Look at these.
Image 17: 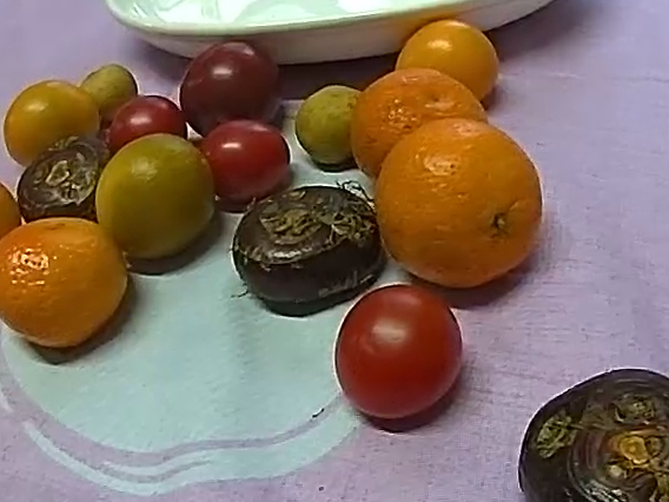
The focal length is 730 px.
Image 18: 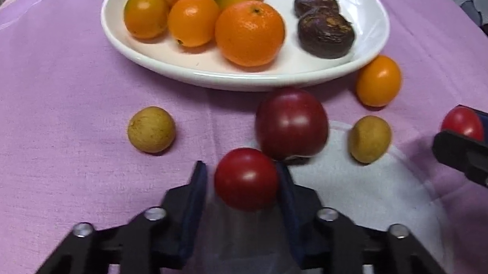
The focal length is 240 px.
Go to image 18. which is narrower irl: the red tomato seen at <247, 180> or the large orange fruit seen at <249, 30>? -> The red tomato.
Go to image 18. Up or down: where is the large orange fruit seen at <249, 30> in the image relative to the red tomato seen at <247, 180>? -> Up.
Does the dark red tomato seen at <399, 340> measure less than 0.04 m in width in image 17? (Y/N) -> Y.
